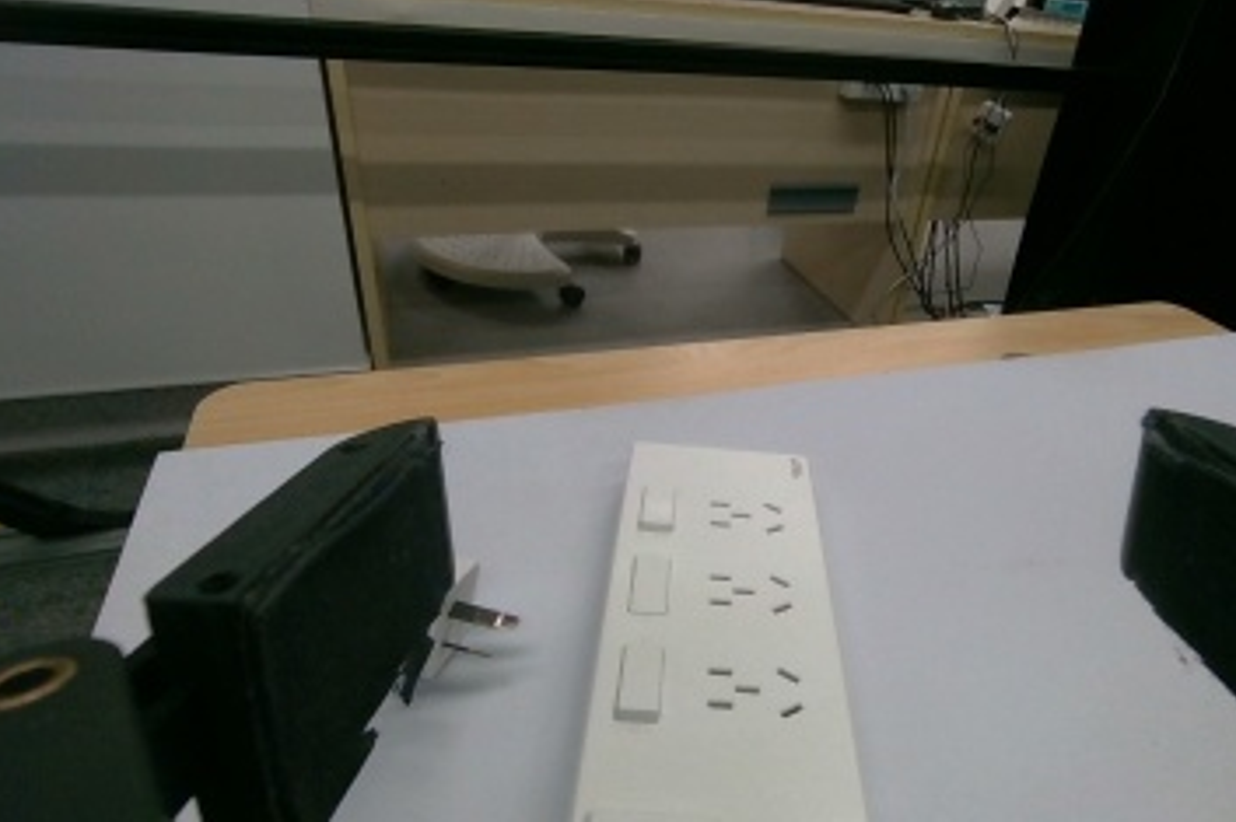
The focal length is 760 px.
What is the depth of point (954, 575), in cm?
34.0
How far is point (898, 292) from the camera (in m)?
1.862
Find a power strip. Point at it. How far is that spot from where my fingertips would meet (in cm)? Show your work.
Where the fingertips would meet: pixel (777, 445), depth ≈ 11.2 cm
Power strip: pixel (719, 743), depth ≈ 23.2 cm
Ahead = object depth − fingertip depth = 23.2 − 11.2 = 12.0 cm
Right of the fingertips ≈ -0.6 cm
Down from the fingertips ≈ 9.8 cm
Straight-line distance = √(ahead² + right² + down²) = √(12.0² + (-0.6)² + 9.8²) = 15.5 cm
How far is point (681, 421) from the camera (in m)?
0.423
